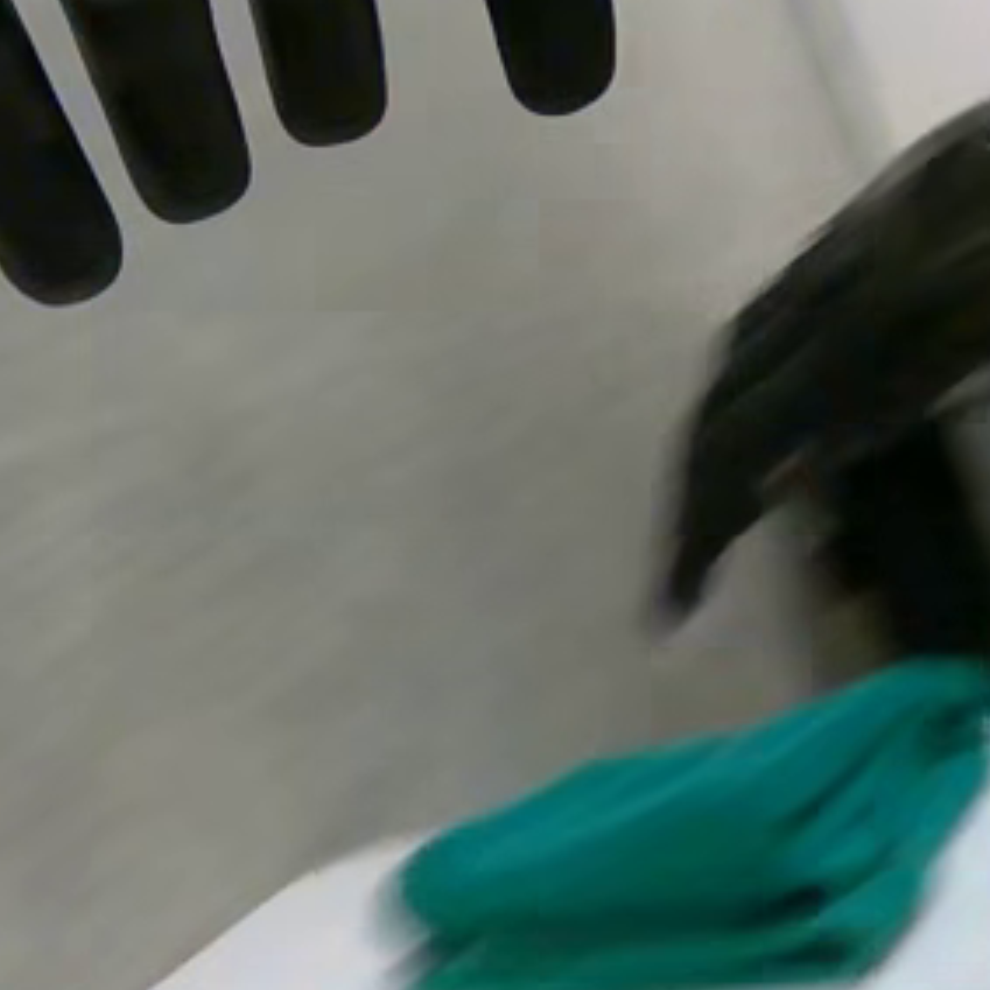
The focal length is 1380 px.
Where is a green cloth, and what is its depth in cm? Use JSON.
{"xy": [760, 855], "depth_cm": 46.1}
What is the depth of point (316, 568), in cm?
96.5
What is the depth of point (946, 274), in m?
0.27
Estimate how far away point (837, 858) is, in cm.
46.4
